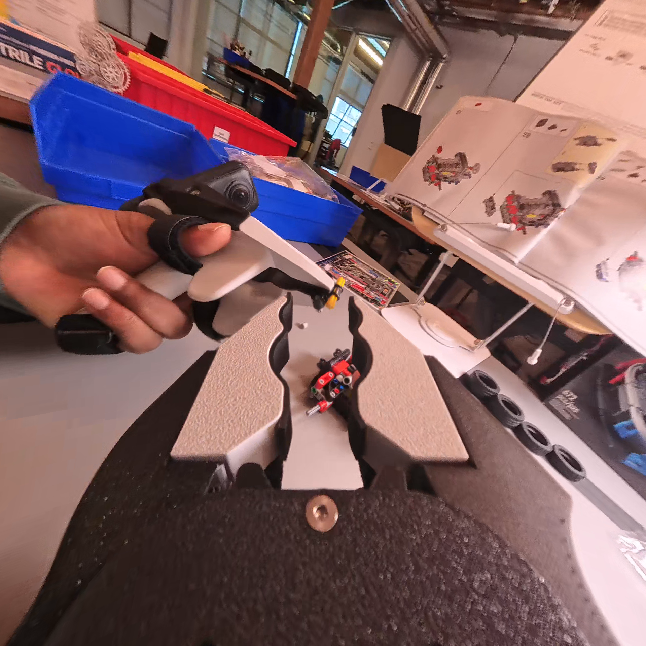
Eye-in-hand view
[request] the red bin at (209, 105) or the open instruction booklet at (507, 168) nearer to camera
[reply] The open instruction booklet
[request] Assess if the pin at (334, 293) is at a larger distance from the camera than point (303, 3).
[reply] No
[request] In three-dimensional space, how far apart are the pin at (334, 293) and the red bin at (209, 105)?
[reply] 73.2 cm
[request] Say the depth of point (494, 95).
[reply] 372.2 cm
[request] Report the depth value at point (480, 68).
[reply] 380.0 cm
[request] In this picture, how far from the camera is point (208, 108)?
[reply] 63.7 cm
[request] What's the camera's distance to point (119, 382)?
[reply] 20.5 cm
